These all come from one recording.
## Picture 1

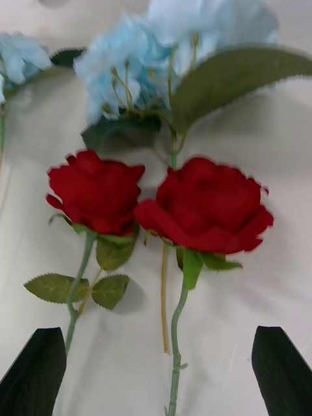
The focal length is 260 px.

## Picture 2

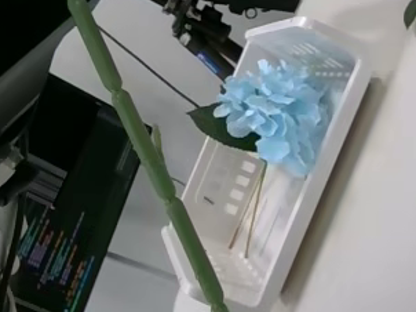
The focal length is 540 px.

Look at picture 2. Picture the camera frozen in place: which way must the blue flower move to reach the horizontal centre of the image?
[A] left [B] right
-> [A]
